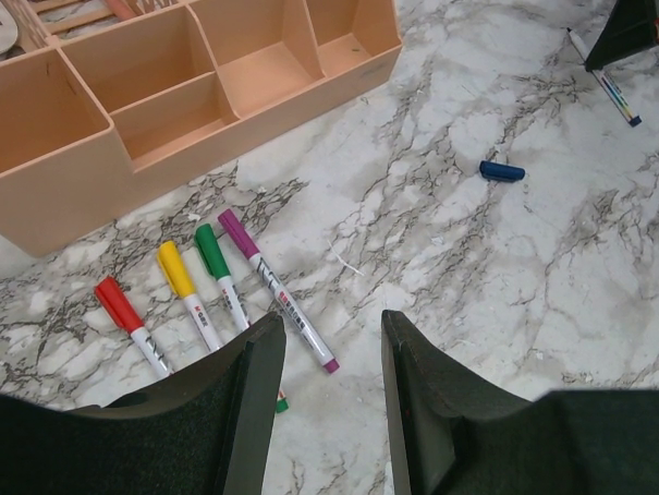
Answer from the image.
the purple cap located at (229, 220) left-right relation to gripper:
left
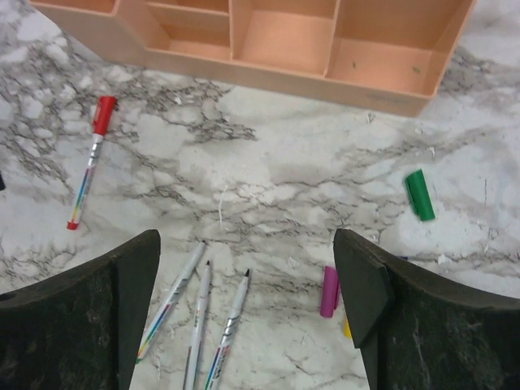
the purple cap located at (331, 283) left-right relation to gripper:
right
